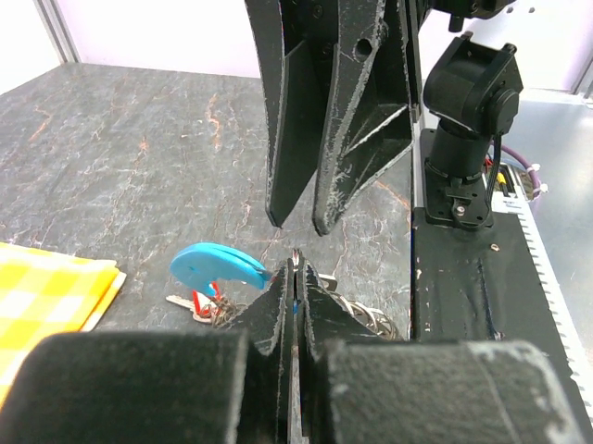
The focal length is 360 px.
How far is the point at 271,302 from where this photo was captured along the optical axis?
0.100 meters

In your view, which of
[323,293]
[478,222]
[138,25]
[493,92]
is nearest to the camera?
[323,293]

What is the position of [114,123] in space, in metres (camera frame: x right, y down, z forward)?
(-0.287, -0.153, 0.552)

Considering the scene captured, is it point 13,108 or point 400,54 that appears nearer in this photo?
point 400,54

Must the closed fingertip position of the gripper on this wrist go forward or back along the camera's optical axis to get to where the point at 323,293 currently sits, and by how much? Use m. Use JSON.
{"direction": "back", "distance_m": 0.041}

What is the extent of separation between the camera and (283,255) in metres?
0.357

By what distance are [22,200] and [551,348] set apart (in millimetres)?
552

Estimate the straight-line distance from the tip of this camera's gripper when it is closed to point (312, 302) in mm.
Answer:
49

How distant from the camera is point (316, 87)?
19.7 cm

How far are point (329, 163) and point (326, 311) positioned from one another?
0.084 meters

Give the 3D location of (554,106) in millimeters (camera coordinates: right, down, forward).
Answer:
(422, -194, 600)

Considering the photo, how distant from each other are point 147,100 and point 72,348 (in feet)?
2.176

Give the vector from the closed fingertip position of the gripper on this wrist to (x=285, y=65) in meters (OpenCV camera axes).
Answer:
(-0.006, -0.094, 0.024)

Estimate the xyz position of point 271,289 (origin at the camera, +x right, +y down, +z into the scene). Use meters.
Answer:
(-0.009, 0.020, 0.112)

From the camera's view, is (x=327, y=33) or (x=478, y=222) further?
(x=478, y=222)

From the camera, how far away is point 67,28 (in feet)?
2.439

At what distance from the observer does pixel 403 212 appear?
40.6 centimetres

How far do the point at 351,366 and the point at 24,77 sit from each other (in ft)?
2.924

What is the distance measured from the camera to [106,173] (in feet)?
1.493

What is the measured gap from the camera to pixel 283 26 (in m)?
0.169

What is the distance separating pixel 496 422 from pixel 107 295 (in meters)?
0.340

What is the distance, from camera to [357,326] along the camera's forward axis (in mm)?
84

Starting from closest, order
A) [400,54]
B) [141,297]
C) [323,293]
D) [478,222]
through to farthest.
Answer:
[323,293] < [400,54] < [141,297] < [478,222]

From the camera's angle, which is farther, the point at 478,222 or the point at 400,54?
the point at 478,222

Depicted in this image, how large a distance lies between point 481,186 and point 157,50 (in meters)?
0.669

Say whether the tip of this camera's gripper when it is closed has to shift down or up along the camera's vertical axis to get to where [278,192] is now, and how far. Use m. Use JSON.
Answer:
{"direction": "up", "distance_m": 0.033}

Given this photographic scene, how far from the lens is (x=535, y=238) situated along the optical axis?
0.373m
